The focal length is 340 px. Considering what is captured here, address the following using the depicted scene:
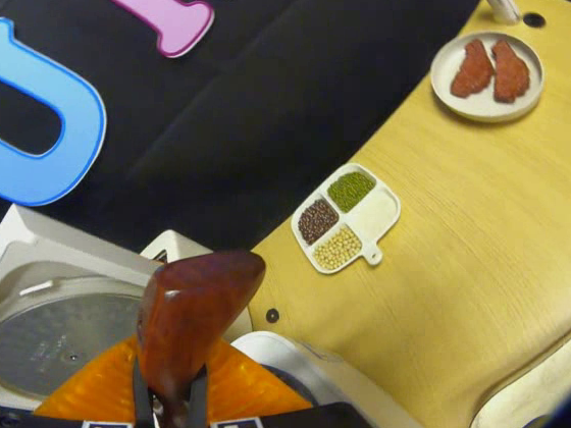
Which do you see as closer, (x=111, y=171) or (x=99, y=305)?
(x=99, y=305)

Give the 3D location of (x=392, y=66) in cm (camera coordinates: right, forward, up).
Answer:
(25.0, 60.1, 32.6)

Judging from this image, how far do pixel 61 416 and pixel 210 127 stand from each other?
1.731ft

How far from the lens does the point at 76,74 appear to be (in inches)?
15.09

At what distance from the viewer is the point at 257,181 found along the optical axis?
62.0cm

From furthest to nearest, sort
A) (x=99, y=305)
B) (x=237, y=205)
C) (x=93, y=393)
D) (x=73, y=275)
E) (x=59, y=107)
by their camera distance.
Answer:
(x=237, y=205) → (x=59, y=107) → (x=99, y=305) → (x=73, y=275) → (x=93, y=393)

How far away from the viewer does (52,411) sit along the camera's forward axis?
58 mm

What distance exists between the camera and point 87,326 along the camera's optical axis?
0.653 feet

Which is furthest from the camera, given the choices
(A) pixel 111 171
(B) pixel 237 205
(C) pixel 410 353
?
(B) pixel 237 205

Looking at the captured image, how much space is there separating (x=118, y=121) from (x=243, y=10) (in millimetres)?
301

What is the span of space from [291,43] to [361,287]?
1.482ft

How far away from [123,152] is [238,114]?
20.9cm

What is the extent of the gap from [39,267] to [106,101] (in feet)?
1.272

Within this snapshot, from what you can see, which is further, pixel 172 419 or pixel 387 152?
pixel 387 152

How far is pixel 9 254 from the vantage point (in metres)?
0.133

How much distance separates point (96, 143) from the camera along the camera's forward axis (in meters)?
0.452

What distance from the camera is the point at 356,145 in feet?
2.188

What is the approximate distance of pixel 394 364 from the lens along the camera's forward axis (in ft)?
1.129

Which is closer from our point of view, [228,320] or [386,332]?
[228,320]

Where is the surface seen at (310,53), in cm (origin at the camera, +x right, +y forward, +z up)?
(6.7, 52.5, 31.5)

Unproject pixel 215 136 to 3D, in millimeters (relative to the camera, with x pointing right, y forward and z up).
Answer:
(-115, 538, 151)

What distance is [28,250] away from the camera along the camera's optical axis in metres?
0.140

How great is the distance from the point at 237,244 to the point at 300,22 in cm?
50.5
